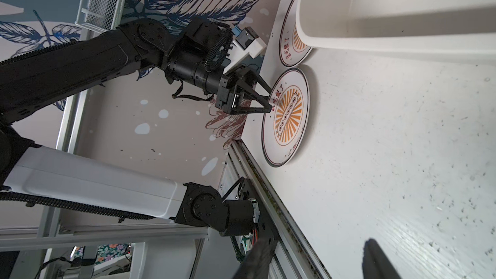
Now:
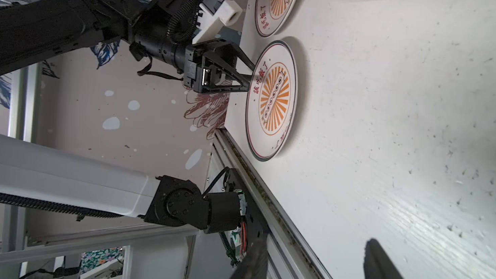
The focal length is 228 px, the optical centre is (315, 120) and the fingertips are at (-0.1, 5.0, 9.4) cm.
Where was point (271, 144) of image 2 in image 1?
[283, 153]
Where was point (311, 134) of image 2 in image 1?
[323, 156]
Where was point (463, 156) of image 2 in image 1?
[443, 188]
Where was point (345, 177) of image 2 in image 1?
[350, 196]
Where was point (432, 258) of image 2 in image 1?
[416, 267]
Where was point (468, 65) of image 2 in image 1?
[450, 120]
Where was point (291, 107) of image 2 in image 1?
[303, 124]
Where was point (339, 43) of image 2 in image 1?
[352, 83]
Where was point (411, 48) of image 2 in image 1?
[409, 98]
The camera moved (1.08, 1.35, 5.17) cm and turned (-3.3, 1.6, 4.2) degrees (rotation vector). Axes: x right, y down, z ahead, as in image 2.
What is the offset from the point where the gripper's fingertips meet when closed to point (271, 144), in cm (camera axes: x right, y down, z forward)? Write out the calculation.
Same point in image 1: (283, 153)
Lens distortion: small
Without the rotation = (283, 153) rotated by (3.3, -1.6, -4.2) degrees = (279, 142)
Shift in x = 279 − 271 = 8 px, too small to triangulate
Depth ≈ 35.2 cm
Right of the camera ≈ -6.8 cm
Down from the camera ≈ 3.5 cm
From the fingertips = (right, down, depth) − fingertips = (-6.8, 3.5, 35.2) − (-0.1, 5.0, 9.4) = (-6.7, -1.5, 25.8) cm
Between the fingers? no
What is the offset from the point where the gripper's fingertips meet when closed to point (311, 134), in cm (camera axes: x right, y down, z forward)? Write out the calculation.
Same point in image 1: (323, 156)
Lens distortion: small
Without the rotation = (323, 156) rotated by (3.3, -1.6, -4.2) degrees = (319, 142)
Shift in x = 319 − 311 = 8 px, too small to triangulate
Depth ≈ 28.8 cm
Right of the camera = (x − centre x) × depth ÷ focal length = (311 − 315) × 28.8 ÷ 228 = -0.5 cm
Down from the camera = (y − centre y) × depth ÷ focal length = (134 − 120) × 28.8 ÷ 228 = 1.8 cm
From the fingertips = (right, down, depth) − fingertips = (-0.5, 1.8, 28.8) − (-0.1, 5.0, 9.4) = (-0.4, -3.2, 19.4) cm
Between the fingers? no
